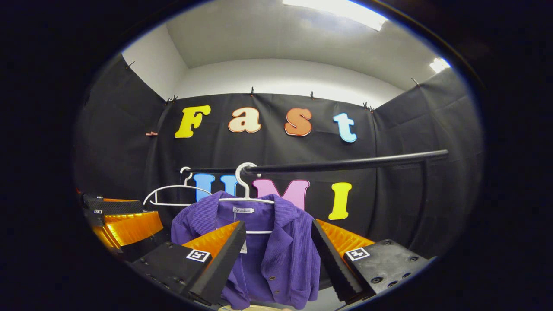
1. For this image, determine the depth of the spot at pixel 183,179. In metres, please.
It's roughly 0.537 metres from the lens.
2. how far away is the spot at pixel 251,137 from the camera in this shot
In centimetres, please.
88.4 centimetres, roughly.
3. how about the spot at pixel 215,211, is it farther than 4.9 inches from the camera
Yes.
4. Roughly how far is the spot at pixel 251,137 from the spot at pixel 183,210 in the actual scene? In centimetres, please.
About 70.2 centimetres.
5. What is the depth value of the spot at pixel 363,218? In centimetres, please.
About 75.0 centimetres from the camera.
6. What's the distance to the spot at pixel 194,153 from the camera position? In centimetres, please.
I'd estimate 82.3 centimetres.
